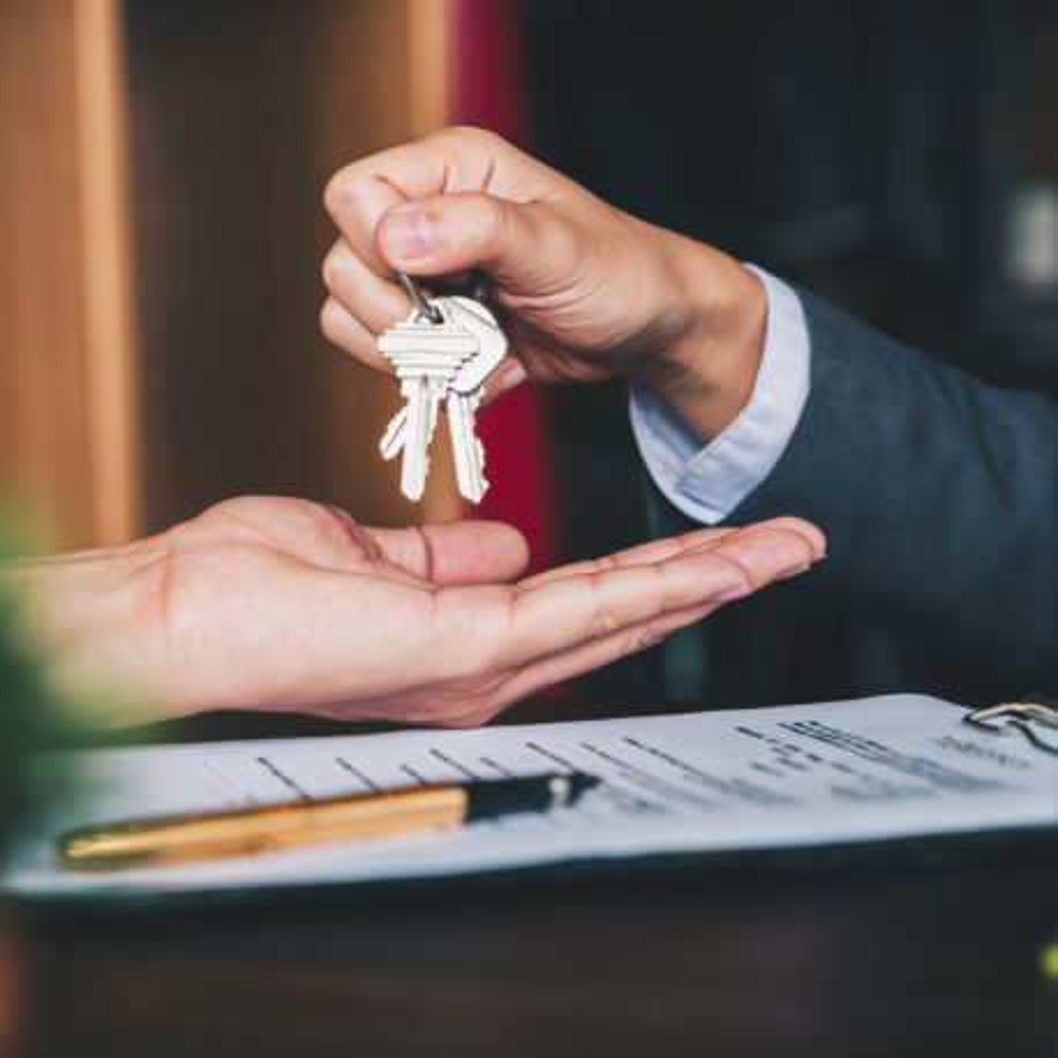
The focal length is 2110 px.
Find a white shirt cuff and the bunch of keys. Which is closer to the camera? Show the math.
White shirt cuff: pixel (747, 435), depth ≈ 72.9 cm
Bunch of keys: pixel (437, 380), depth ≈ 59.6 cm
Comparison: 59.6 < 72.9
Answer: bunch of keys
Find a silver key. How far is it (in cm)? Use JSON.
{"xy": [472, 393], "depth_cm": 60.8}
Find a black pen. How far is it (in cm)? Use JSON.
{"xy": [313, 823], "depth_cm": 44.6}
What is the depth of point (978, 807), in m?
0.465
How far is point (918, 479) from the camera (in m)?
0.740
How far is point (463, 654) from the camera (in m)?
0.548
